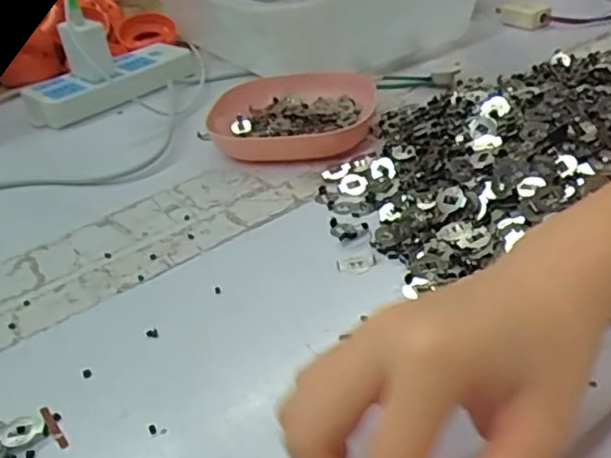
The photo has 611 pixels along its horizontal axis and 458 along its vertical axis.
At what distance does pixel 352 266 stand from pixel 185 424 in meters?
0.133

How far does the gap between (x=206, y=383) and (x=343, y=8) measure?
14.32 inches

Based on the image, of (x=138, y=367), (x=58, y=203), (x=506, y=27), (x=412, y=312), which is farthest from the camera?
(x=506, y=27)

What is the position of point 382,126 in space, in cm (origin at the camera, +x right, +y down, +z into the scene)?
(6.2, -8.3, 51.0)

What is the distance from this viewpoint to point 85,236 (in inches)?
16.89

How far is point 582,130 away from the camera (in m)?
0.391

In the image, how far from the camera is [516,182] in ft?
1.173

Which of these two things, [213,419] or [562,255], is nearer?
[562,255]

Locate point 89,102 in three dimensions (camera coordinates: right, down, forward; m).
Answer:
(-0.209, -0.122, 0.610)

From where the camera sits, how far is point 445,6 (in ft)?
2.041

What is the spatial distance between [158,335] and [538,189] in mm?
222

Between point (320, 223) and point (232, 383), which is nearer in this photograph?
point (232, 383)

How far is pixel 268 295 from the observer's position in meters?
0.349

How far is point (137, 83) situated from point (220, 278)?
34.3 cm

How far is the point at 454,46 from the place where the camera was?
2.215 feet

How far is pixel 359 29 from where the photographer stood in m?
0.576

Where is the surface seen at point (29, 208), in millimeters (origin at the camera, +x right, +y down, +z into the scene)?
(-217, -16, 494)

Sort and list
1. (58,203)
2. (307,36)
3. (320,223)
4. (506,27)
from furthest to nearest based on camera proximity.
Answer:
(506,27) → (307,36) → (58,203) → (320,223)

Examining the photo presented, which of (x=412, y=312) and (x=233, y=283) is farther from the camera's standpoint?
(x=233, y=283)

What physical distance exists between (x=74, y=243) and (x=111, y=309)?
87mm

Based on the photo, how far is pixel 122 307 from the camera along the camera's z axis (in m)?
0.357

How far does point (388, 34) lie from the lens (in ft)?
1.975

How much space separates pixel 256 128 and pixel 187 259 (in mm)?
189
